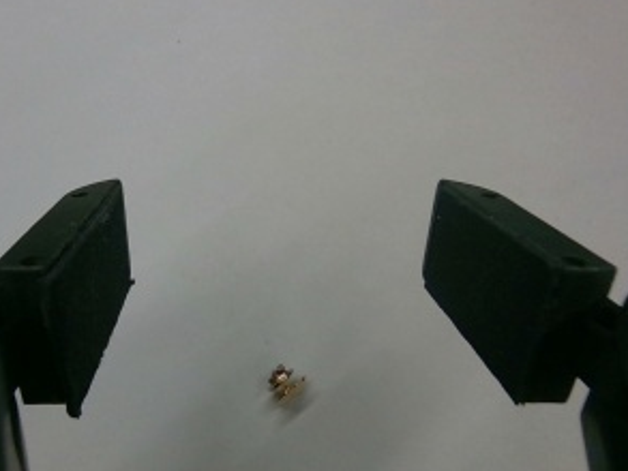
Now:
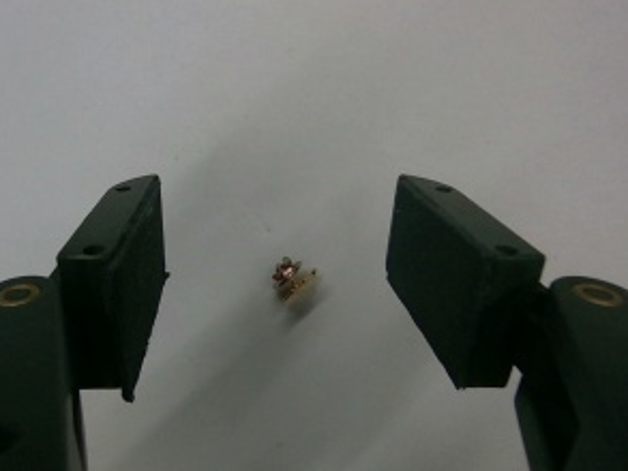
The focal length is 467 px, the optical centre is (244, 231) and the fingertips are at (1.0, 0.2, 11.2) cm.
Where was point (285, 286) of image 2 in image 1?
[279, 389]
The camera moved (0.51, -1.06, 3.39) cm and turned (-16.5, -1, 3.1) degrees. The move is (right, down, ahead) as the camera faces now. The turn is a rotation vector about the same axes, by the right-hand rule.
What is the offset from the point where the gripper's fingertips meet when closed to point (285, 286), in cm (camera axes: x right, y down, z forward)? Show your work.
In image 1: (279, 389)
Lens distortion: small
With the camera's turn undone = (279, 389) rotated by (16.5, 1, -3.1) degrees = (290, 247)
Parallax in y = 247 - 286 = -39 px
Pixels from centre = 247 - 231 = 16 px
Depth = (focal length * move down - pixels from centre * move ahead) / parallax = (467 * (-1.06) - 16 * 3.39) / (-39) = (-495.02 - 54.24) / (-39) = -549.26 / (-39) = 14.1 cm
Right of the camera = (x - centre x) * depth / focal length = (285 - 244) * 14.1 / 467 = 1.2 cm
Down from the camera = (y - centre y) * depth / focal length = (286 - 231) * 14.1 / 467 = 1.7 cm
From the fingertips = (right, down, depth) - fingertips = (1.2, 1.7, 14.1) - (1.0, 0.2, 11.2) = (0.2, 1.5, 2.9) cm
Is that point where the fingertips would close? no
